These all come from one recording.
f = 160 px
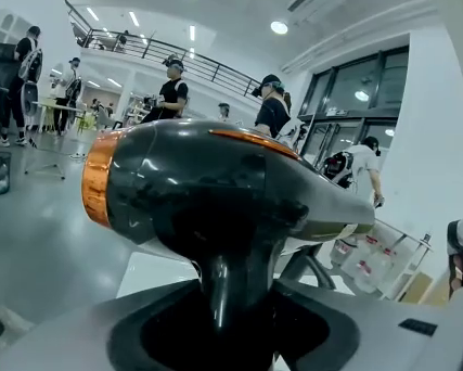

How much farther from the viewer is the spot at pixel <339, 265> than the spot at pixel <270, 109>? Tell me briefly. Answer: 54 centimeters farther.
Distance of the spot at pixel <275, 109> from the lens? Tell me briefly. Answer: About 112 centimeters from the camera.
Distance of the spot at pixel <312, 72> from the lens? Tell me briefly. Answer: Depth: 462 centimeters.
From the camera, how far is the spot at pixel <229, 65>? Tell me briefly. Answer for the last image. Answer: Approximately 527 centimeters.
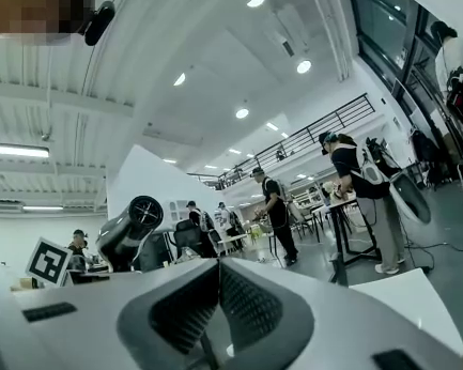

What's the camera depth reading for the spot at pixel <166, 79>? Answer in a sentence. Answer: It's roughly 135 centimeters from the lens.
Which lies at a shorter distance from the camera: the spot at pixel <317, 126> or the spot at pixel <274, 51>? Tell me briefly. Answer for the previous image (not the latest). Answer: The spot at pixel <317, 126>, by the look of it.
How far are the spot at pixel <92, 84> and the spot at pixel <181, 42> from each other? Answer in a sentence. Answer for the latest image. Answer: My estimate is 109 centimeters.
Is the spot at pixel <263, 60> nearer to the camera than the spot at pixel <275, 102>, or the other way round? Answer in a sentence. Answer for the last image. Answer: The nearer one is the spot at pixel <263, 60>.
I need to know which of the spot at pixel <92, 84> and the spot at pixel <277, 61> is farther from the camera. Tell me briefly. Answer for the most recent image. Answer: Farther: the spot at pixel <277, 61>
